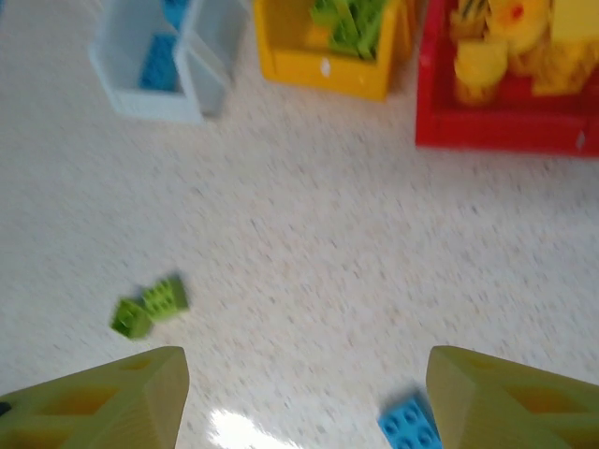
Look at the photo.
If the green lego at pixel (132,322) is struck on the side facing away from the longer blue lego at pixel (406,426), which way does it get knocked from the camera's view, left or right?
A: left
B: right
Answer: B
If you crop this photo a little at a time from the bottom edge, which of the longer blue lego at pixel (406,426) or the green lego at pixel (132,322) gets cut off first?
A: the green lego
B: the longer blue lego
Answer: B
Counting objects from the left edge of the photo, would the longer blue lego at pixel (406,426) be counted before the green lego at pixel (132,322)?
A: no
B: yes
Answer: A
